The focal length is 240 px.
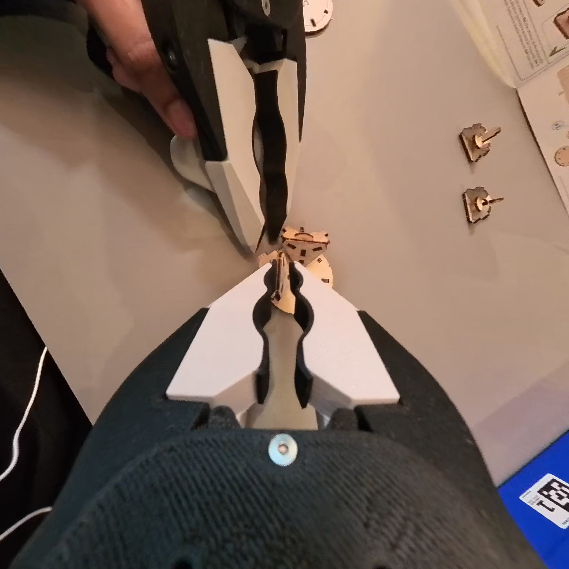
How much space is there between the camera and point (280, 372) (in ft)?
0.60

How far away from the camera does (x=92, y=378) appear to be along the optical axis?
0.16 meters

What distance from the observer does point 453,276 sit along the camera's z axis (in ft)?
0.73

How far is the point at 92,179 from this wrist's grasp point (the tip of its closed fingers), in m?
0.14

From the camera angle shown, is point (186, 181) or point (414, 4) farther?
point (414, 4)

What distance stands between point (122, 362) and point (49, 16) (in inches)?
9.03

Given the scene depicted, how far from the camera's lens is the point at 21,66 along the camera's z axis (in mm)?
150

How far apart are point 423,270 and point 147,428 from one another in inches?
8.96

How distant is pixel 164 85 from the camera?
0.353ft

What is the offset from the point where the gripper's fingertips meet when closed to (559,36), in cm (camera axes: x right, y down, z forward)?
(23.8, -20.0, 5.4)

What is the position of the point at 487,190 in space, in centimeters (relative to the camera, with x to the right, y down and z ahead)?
(19.7, -9.1, 23.2)

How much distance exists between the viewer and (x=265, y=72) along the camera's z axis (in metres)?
0.12

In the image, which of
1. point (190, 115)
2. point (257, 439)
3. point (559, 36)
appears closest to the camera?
point (257, 439)

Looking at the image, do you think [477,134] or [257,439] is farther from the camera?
[477,134]

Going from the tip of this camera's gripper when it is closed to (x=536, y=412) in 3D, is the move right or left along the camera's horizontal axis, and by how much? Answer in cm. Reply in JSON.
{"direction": "right", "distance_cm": 25.4}

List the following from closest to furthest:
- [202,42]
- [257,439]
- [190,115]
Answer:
1. [257,439]
2. [202,42]
3. [190,115]

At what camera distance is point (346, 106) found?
0.657 feet

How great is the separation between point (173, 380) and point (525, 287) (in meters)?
0.32

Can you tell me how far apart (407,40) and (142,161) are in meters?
0.25

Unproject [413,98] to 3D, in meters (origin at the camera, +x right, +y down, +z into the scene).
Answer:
(0.116, -0.168, 0.215)

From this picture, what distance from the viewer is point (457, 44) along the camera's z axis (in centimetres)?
22.6

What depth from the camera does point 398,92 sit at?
211 millimetres

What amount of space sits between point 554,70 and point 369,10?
0.18 m

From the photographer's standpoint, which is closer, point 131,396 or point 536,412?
point 131,396

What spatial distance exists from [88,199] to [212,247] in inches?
3.29

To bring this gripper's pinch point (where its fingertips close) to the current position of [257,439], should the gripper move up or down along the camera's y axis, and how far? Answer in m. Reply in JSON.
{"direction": "down", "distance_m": 0.048}

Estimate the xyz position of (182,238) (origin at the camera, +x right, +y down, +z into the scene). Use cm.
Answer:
(-7.3, -3.3, 17.0)
